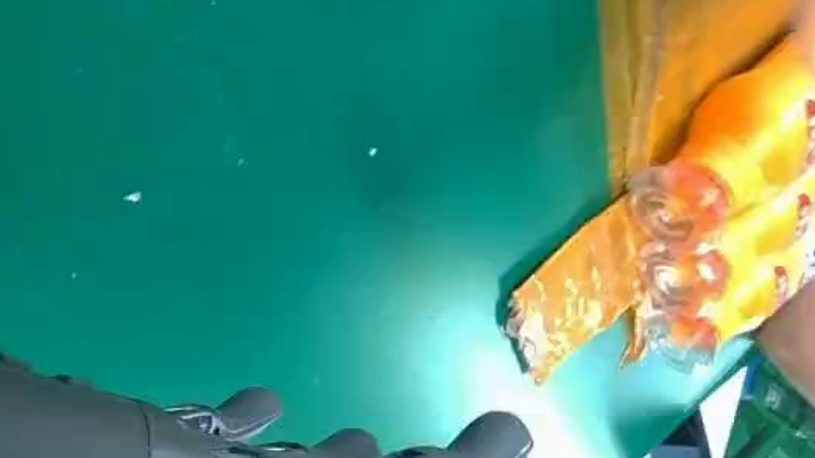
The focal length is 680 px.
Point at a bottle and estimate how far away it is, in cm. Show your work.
Location: (756, 134)
Opposite edges: (697, 109), (768, 197)
Size in pixels = √((768 - 697)² + (197 - 109)²) = 113 px
True size ≈ 7.1 cm
Distance = focal length · true size / size in pixels = 680 · 7.1 / 113 = 42.7 cm
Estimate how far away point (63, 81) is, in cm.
21.9
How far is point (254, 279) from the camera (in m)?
0.311
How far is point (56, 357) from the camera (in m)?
0.273
